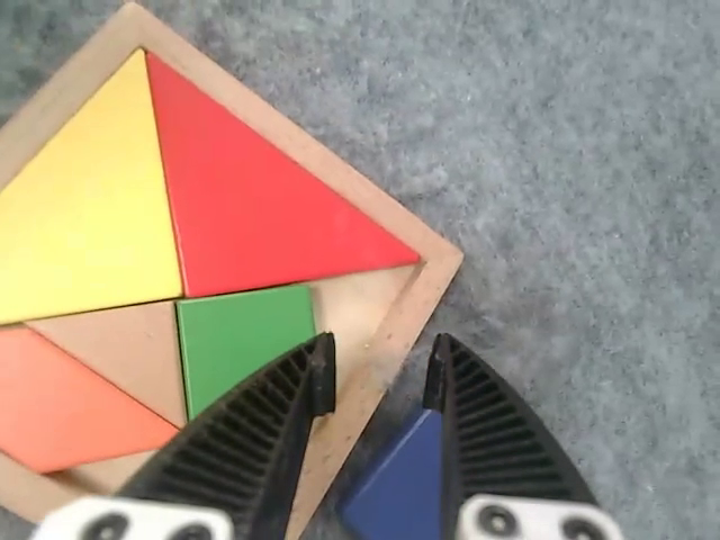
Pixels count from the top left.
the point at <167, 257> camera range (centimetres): 13.6
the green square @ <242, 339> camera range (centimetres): 13.9
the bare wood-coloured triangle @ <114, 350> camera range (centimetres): 13.0
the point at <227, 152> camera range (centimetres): 14.4
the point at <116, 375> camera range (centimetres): 13.0
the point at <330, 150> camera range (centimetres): 16.4
